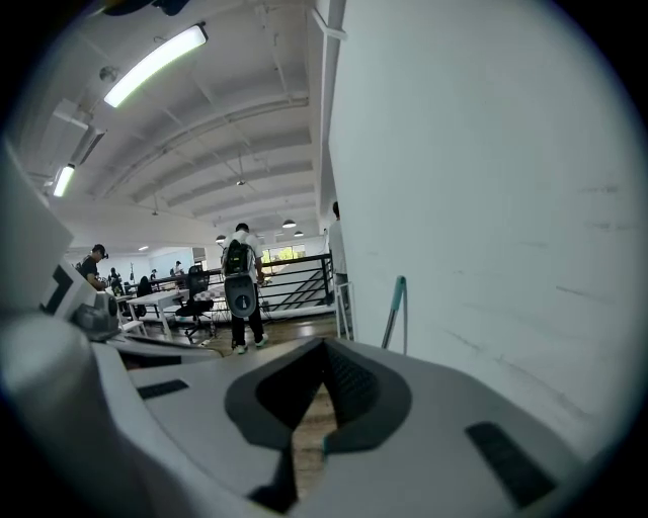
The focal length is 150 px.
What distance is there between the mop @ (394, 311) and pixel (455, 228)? roughly 26.6 cm
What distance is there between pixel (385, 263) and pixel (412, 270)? roughly 16.7 cm
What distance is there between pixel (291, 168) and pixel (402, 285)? roughly 452.7 cm
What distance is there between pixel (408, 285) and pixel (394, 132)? roughly 38.6 cm
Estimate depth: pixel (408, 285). 36.3 cm or so.
